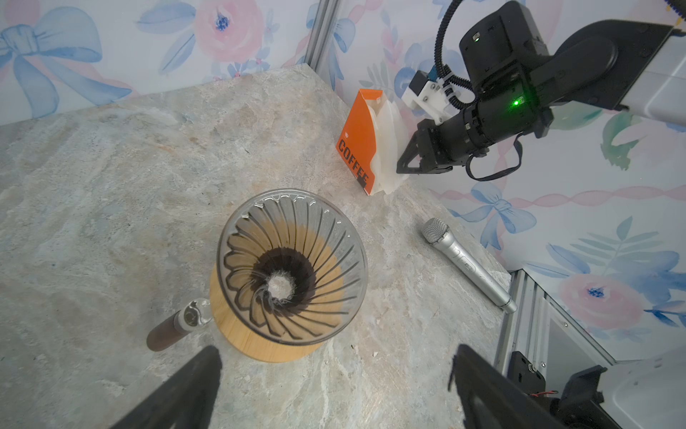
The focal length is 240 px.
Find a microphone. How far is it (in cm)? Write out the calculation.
Location: (437, 233)
Endpoints: (426, 222), (515, 311)
Apparent size = √((515 - 426)² + (311 - 222)²) = 126 px
True size ≈ 23.7 cm
Distance from the camera = focal length · true size / apparent size = 240 · 23.7 / 126 = 45.1 cm
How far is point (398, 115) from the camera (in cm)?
45.2
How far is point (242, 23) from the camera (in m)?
0.451
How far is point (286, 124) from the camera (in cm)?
48.9
